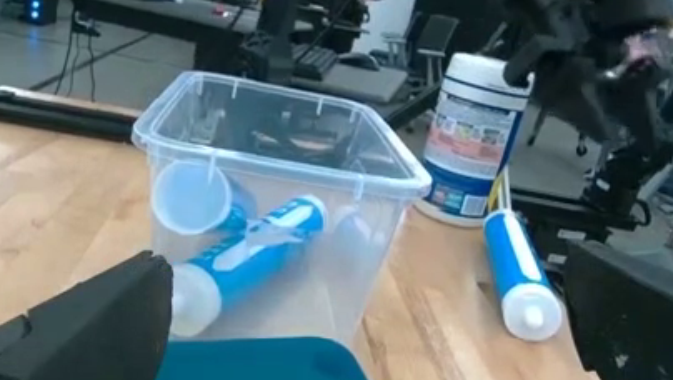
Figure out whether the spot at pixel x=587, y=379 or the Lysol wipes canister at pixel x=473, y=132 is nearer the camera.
The spot at pixel x=587, y=379.
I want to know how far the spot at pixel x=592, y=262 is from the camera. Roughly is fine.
Approximately 10 cm.
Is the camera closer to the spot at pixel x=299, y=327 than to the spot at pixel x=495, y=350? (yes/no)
Yes.
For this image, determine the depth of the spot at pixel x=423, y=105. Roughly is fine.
Approximately 82 cm.
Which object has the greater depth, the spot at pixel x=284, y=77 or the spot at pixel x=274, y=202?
The spot at pixel x=284, y=77.
